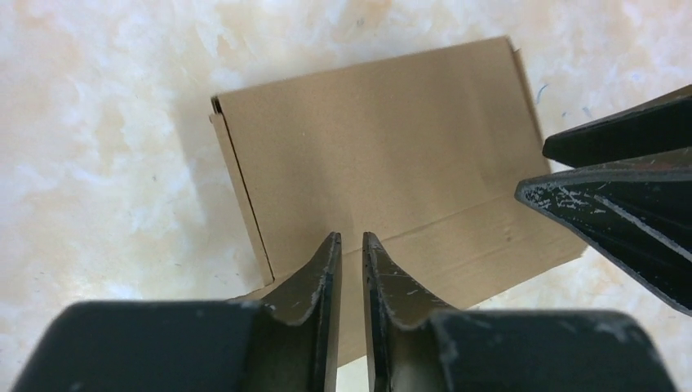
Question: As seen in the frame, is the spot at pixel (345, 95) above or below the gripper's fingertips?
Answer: above

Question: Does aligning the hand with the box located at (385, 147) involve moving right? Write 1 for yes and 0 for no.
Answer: 1

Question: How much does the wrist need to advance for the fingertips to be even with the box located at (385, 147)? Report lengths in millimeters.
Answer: approximately 57mm

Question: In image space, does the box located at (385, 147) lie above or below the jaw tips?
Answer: above

